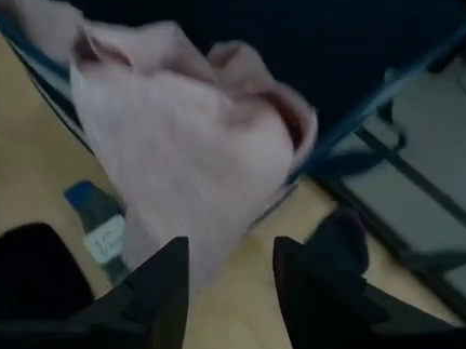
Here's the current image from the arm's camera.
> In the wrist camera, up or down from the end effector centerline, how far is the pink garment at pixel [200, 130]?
0.7 inches up.
